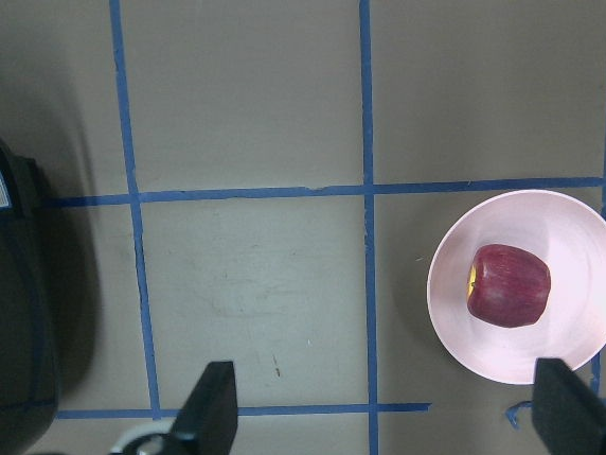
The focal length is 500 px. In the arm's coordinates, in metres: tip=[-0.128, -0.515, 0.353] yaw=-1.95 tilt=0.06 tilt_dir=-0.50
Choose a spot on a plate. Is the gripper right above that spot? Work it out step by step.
Plate: at (577, 228)
Where the gripper would land: (364, 240)
Error right in the image ~ 0.213 m
Error up in the image ~ 0.012 m
Image right, in the arm's axes = (cos(yaw), sin(yaw)) = (cos(-1.95), sin(-1.95)) = (-0.370, -0.929)
Image up, in the arm's axes = (-sin(yaw), cos(yaw)) = (0.929, -0.370)
Move = error right * image right + error up * image up = 0.213 * (-0.370, -0.929) + 0.012 * (0.929, -0.370) = (-0.068, -0.202) m
New position = tip + move = (-0.128, -0.515) + (-0.068, -0.202) = (-0.196, -0.717) m
Distance to move = sqrt((-0.068)**2 + (-0.202)**2) = 0.213 m
Lined up (within 0.02 m)? 0.213 >= 0.02, so no
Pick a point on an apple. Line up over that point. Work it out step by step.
Apple: at (510, 284)
Where the gripper would land: (364, 240)
Error right in the image ~ 0.128 m
Error up in the image ~ -0.031 m
Image right, in the arm's axes = (cos(yaw), sin(yaw)) = (cos(-1.95), sin(-1.95)) = (-0.370, -0.929)
Image up, in the arm's axes = (-sin(yaw), cos(yaw)) = (0.929, -0.370)
Move = error right * image right + error up * image up = 0.128 * (-0.370, -0.929) + (-0.031) * (0.929, -0.370) = (-0.076, -0.107) m
New position = tip + move = (-0.128, -0.515) + (-0.076, -0.107) = (-0.204, -0.622) m
Distance to move = sqrt((-0.076)**2 + (-0.107)**2) = 0.131 m
Lined up already (within 0.02 m)? 0.131 >= 0.02, so no
